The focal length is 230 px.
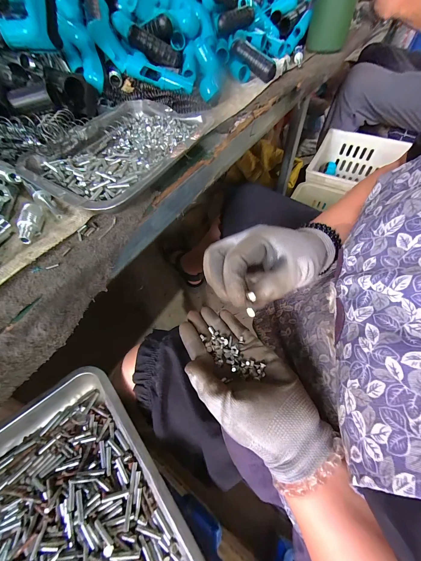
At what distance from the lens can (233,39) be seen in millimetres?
486

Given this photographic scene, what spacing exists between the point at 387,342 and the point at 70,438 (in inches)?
14.53

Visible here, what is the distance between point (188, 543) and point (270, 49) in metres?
0.875

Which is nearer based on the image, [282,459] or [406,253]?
[406,253]

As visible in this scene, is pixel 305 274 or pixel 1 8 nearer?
pixel 305 274

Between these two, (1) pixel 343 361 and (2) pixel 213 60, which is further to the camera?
(2) pixel 213 60

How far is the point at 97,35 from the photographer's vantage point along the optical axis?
0.401 m

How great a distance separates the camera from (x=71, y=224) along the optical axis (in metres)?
0.279

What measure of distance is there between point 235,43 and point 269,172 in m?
0.560

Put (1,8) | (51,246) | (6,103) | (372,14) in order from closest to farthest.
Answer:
1. (51,246)
2. (6,103)
3. (1,8)
4. (372,14)

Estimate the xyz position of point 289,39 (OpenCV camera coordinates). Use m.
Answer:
(0.205, -0.625, 0.598)

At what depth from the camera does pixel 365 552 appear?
0.166 meters

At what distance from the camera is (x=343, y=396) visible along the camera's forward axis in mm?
165

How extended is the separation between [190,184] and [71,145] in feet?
0.601

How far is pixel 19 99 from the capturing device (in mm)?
325

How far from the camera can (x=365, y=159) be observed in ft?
3.177

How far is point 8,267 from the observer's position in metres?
0.240

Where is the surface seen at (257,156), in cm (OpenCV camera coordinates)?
(19.4, -50.6, 94.3)

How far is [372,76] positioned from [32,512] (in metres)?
1.325

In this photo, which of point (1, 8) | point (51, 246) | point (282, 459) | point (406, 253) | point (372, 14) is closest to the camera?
point (406, 253)

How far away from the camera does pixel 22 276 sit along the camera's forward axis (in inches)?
9.49

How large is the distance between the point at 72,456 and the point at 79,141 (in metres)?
0.437

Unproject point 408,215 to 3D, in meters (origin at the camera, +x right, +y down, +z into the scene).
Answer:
(0.142, -0.046, 0.166)
